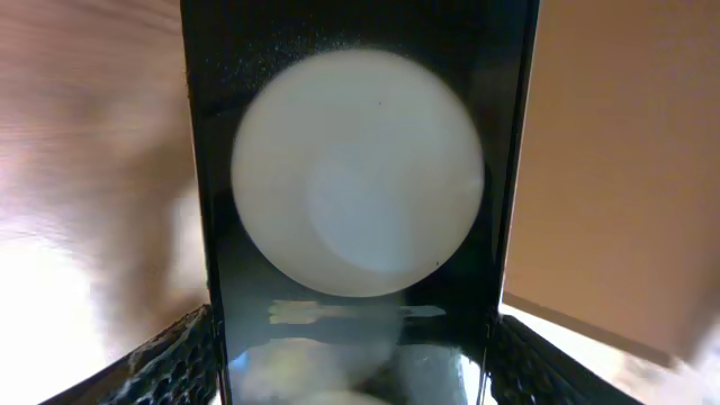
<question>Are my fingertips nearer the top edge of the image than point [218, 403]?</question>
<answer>Yes</answer>
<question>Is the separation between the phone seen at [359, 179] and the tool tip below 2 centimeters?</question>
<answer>No</answer>
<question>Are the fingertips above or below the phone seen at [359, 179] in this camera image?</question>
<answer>Below</answer>
